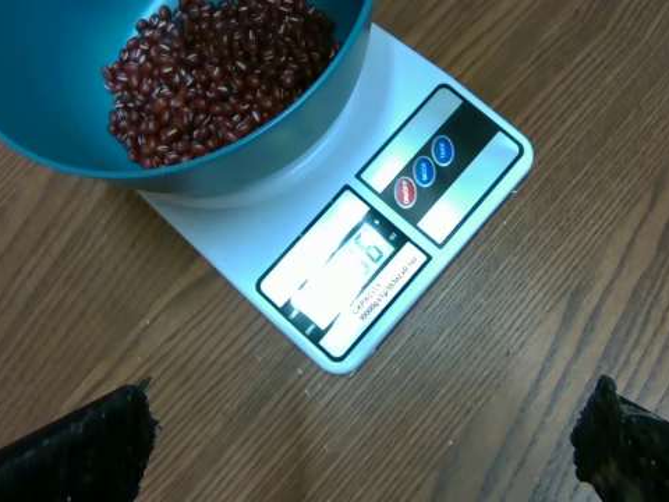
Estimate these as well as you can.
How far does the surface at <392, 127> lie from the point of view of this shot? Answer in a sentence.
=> The camera is separated from the surface at <392, 127> by 22.8 centimeters.
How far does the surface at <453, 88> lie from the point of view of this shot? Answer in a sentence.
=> The camera is separated from the surface at <453, 88> by 22.8 centimeters.
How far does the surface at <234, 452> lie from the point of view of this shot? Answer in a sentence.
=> The camera is separated from the surface at <234, 452> by 22.5 centimeters.
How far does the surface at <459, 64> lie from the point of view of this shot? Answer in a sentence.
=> The camera is separated from the surface at <459, 64> by 25.4 centimeters.
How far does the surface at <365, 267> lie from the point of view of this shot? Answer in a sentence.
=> The camera is separated from the surface at <365, 267> by 21.8 centimeters.
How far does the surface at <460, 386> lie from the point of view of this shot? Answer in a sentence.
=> The camera is separated from the surface at <460, 386> by 21.3 centimeters.
